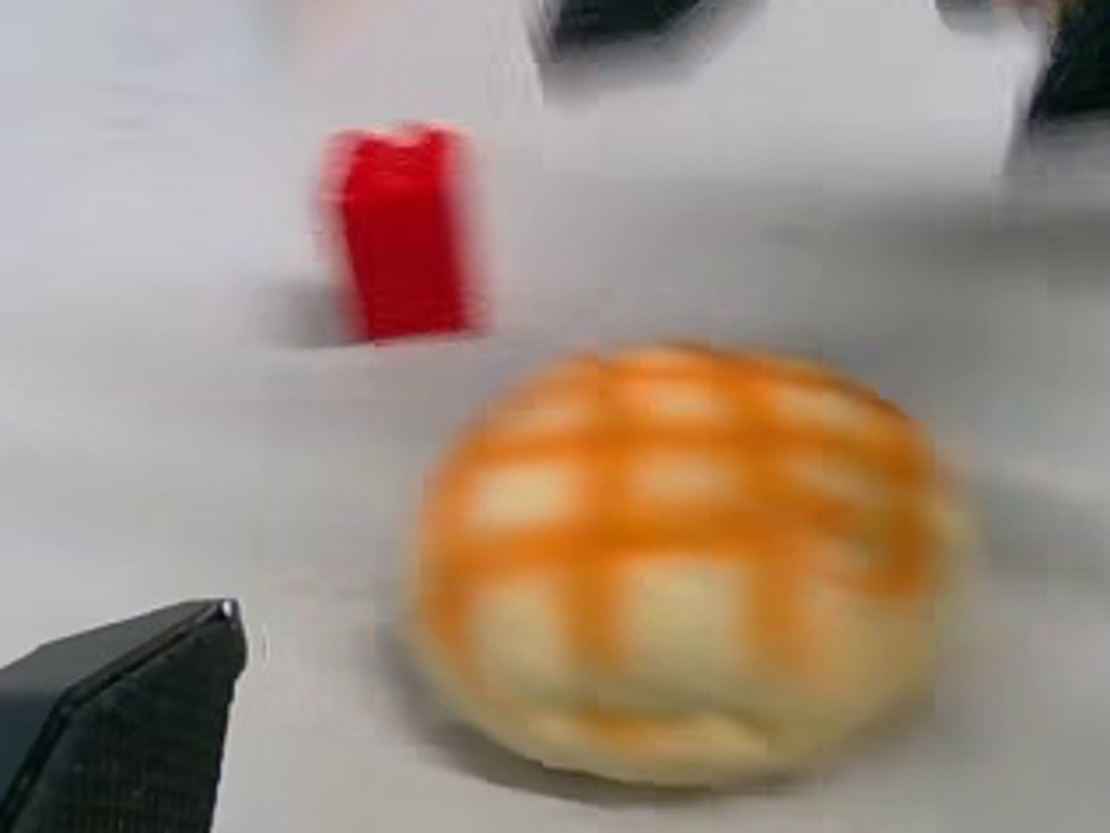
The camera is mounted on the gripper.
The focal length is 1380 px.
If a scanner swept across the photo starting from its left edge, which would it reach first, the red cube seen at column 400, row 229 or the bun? The red cube
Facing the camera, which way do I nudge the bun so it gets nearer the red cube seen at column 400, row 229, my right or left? Right
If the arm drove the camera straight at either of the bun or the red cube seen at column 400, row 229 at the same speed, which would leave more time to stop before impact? The red cube
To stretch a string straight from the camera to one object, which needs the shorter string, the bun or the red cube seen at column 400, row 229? The bun
